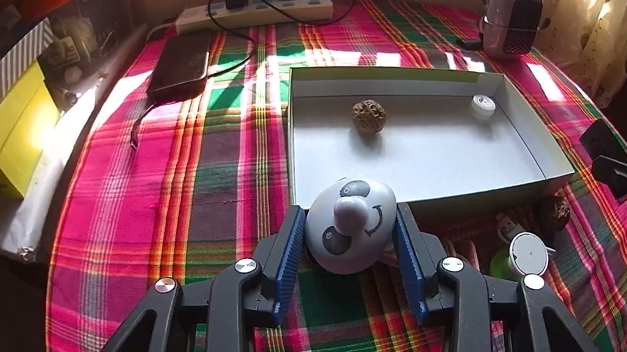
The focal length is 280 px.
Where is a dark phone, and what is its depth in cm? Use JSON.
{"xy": [178, 78], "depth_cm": 26.0}
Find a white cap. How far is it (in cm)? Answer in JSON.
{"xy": [483, 106], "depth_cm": 25.7}
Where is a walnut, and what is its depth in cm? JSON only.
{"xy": [368, 114], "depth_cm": 22.8}
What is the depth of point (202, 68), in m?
0.274
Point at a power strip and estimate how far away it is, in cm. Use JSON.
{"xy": [308, 7], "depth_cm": 39.1}
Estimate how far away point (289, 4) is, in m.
0.394
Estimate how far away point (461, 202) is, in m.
0.171
